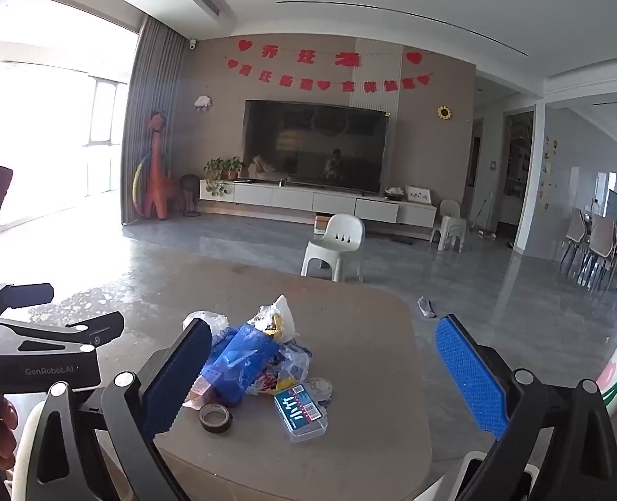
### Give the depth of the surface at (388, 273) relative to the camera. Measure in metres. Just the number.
2.058

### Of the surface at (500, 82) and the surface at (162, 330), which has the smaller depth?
surface at (162, 330)

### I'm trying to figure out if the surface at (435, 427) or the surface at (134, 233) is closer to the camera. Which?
surface at (435, 427)

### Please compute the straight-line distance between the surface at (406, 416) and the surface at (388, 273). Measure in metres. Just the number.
1.764

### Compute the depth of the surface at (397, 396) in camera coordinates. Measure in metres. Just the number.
0.406

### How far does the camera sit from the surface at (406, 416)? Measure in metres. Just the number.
0.359

